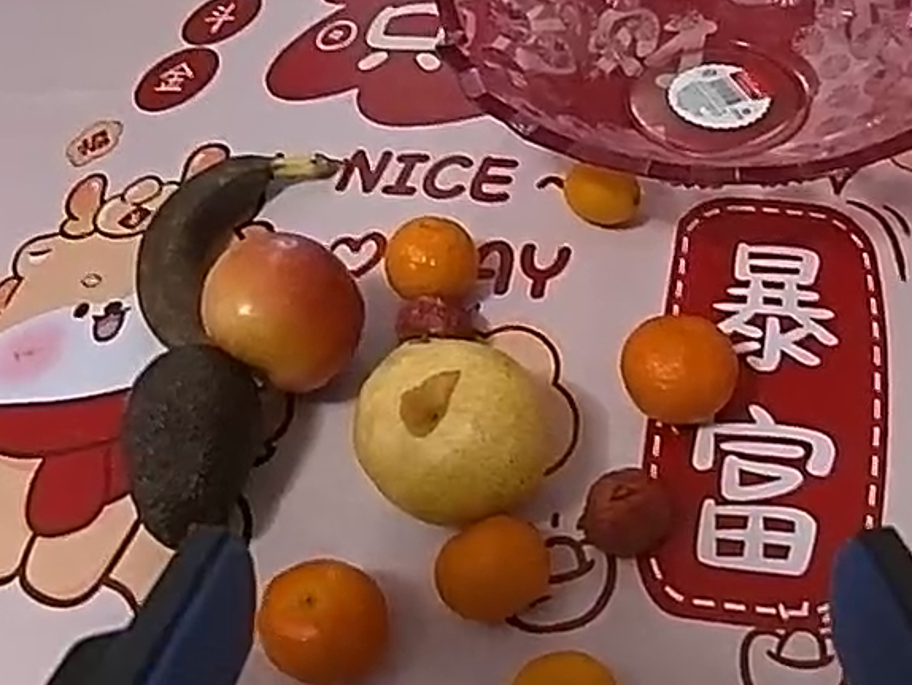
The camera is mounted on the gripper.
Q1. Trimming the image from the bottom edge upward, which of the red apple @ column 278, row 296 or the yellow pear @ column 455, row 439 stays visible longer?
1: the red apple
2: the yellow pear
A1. 1

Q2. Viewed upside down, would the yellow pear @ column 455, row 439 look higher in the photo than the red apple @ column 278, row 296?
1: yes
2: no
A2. 1

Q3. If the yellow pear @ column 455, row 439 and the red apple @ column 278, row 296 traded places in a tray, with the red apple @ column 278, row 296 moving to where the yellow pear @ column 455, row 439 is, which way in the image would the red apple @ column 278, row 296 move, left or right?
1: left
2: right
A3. 2

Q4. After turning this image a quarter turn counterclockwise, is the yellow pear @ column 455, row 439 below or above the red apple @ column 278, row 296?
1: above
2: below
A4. 1

